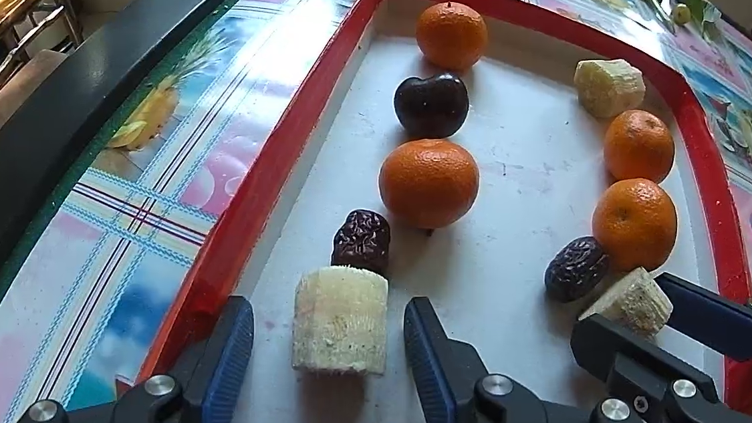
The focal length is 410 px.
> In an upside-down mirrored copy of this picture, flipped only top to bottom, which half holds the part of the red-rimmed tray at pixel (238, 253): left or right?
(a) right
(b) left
b
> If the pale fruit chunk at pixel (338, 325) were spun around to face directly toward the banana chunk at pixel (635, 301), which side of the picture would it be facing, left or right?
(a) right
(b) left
a
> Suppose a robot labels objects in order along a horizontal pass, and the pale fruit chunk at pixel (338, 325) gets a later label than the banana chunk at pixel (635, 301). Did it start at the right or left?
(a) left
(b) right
b
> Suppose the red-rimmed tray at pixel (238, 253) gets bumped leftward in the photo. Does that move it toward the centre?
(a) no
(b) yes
a
